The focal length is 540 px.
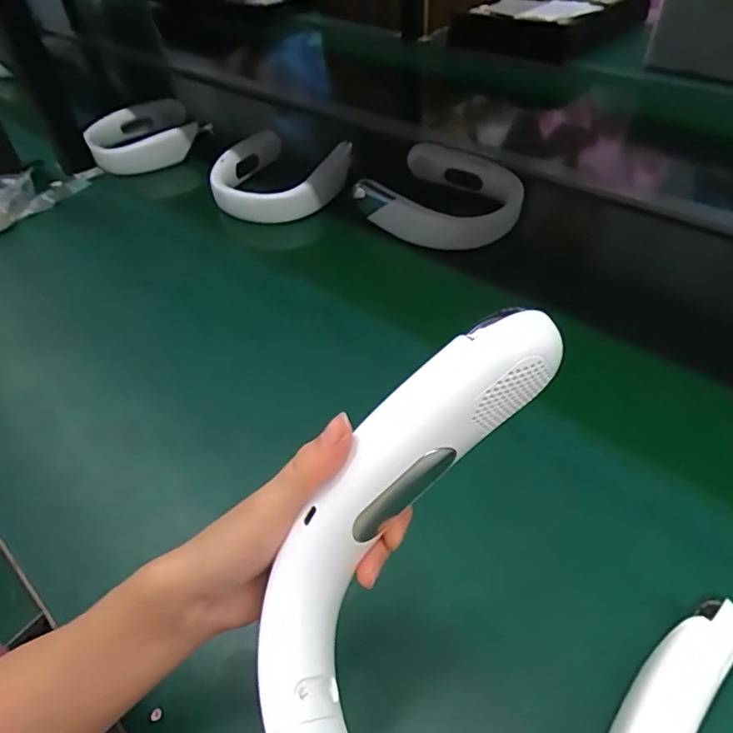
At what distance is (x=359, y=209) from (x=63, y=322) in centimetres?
41.6

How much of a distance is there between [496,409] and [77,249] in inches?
26.65

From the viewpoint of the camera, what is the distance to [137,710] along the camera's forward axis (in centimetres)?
33.3

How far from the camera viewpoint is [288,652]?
0.752 feet

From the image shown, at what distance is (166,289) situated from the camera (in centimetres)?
64.5

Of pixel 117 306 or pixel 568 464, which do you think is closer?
pixel 568 464

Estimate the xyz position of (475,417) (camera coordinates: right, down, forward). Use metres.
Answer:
(0.047, 0.022, 0.231)

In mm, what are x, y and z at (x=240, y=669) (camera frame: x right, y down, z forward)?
(-84, 201, 356)

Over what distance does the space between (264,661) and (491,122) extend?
184.1 centimetres

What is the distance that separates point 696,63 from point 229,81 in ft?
3.164

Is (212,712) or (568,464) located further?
(568,464)

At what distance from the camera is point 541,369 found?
0.233 metres

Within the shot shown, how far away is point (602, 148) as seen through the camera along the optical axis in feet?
5.284

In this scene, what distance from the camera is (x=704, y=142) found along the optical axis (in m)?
1.224

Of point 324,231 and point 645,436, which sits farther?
point 324,231

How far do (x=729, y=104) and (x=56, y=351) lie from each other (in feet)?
4.273

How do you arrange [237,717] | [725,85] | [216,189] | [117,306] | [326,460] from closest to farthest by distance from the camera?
[326,460] → [237,717] → [117,306] → [216,189] → [725,85]

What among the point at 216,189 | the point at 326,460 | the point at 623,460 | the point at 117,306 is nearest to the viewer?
the point at 326,460

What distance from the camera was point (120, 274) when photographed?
675 mm

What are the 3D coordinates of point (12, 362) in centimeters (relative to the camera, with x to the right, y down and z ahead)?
(-39.0, -0.4, 59.2)

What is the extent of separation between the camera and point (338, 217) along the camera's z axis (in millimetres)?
783

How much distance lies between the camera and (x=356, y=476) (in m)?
0.233

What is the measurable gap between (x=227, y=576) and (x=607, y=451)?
36.2cm
